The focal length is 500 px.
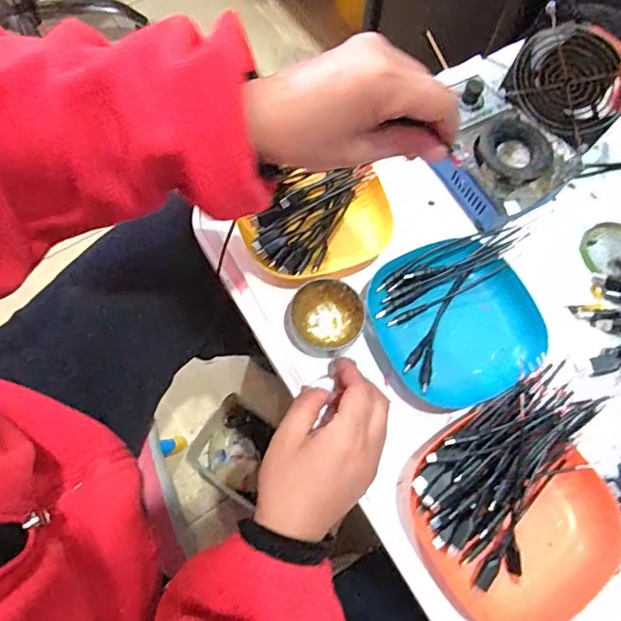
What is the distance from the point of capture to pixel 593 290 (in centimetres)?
46.9

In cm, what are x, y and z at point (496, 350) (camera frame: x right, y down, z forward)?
(16.0, 3.3, 43.1)

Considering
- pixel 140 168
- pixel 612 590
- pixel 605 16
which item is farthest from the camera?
pixel 605 16

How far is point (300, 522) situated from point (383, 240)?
24.3 centimetres

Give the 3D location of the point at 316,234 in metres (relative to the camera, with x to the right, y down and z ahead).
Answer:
(0.005, -0.072, 0.462)

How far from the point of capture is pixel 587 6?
456mm

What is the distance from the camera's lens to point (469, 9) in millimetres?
727

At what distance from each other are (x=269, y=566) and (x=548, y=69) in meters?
0.509

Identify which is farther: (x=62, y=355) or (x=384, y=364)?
(x=62, y=355)

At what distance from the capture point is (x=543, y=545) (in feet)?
1.239

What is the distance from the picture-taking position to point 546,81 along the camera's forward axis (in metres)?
0.496

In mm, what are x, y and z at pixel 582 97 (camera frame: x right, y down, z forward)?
(271, -212, 487)

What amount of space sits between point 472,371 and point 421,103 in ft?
0.812

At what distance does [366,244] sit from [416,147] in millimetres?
163

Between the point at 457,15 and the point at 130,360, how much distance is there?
0.686m

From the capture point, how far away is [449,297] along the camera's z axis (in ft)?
1.469

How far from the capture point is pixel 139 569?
39.5 cm

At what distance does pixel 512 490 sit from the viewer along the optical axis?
37.6cm

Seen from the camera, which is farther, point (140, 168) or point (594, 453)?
point (594, 453)

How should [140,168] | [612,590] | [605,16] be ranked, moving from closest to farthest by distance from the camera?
1. [140,168]
2. [612,590]
3. [605,16]

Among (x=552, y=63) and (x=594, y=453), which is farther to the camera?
(x=552, y=63)

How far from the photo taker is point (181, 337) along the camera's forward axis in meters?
0.543

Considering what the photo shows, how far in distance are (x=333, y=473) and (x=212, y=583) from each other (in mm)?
105
